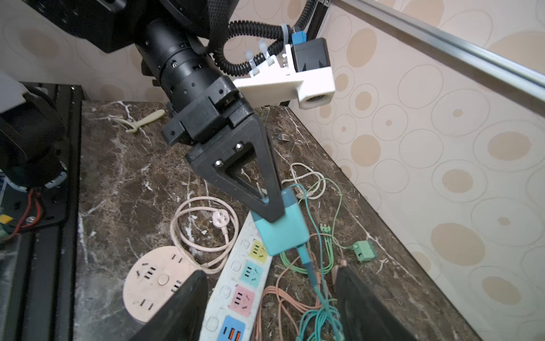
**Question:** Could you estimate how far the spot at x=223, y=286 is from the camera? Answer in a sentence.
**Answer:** Along the camera's viewing axis, the spot at x=223, y=286 is 31.3 centimeters out.

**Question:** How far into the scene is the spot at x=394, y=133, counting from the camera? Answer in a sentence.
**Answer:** The image puts the spot at x=394, y=133 at a depth of 58.6 centimeters.

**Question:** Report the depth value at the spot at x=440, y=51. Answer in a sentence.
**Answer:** The depth of the spot at x=440, y=51 is 47.5 centimeters.

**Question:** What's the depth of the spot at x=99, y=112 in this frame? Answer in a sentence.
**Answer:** The spot at x=99, y=112 has a depth from the camera of 49.6 centimeters.

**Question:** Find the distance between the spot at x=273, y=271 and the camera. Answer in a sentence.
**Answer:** The spot at x=273, y=271 appears at a camera distance of 38.7 centimeters.

